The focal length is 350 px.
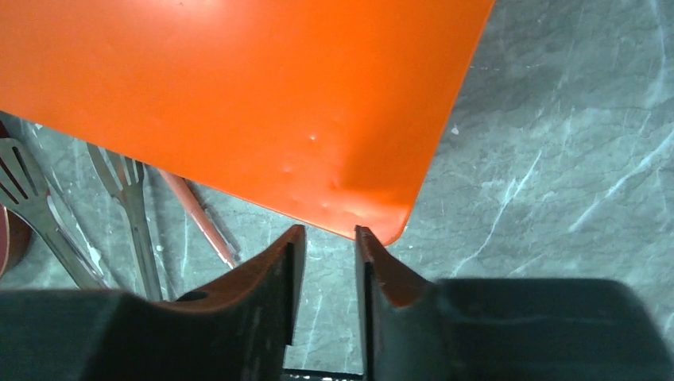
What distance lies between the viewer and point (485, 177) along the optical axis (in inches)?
8.63

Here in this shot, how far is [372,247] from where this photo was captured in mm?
110

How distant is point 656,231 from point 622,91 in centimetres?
9.0

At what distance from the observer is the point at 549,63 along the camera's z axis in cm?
18.8

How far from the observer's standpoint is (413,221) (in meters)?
0.242

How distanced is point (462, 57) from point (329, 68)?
0.182 feet

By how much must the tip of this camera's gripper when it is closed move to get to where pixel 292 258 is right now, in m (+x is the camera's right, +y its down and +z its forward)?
(-0.011, 0.004, -0.037)

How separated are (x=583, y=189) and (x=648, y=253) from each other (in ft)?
0.198

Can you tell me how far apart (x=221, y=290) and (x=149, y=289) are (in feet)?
0.875

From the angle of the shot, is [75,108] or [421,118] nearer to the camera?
[421,118]

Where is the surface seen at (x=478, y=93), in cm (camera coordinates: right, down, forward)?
(7.9, -5.6, 20.2)

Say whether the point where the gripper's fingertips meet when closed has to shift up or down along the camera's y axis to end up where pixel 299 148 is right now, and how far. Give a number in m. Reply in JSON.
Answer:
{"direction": "up", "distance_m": 0.039}

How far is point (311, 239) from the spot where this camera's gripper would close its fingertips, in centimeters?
12.1

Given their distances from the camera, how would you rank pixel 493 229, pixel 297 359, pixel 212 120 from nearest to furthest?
pixel 212 120 → pixel 493 229 → pixel 297 359

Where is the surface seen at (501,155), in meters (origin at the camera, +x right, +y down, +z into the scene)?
(0.097, -0.021, 0.212)

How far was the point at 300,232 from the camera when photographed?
13.4 centimetres

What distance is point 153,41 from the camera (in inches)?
6.52

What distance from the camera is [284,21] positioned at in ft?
0.487

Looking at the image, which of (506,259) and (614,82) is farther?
(506,259)

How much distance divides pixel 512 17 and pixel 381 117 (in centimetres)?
10.1

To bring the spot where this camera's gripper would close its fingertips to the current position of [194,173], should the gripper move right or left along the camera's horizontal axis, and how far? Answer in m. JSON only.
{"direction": "left", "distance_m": 0.075}

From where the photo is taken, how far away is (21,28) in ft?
0.588

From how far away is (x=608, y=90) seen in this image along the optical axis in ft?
0.613

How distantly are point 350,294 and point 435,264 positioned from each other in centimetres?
7.4

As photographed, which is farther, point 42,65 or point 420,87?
point 42,65

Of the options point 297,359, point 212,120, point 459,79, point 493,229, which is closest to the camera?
point 459,79

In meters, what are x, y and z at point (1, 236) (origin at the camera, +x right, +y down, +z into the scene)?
(-0.336, 0.047, 0.337)
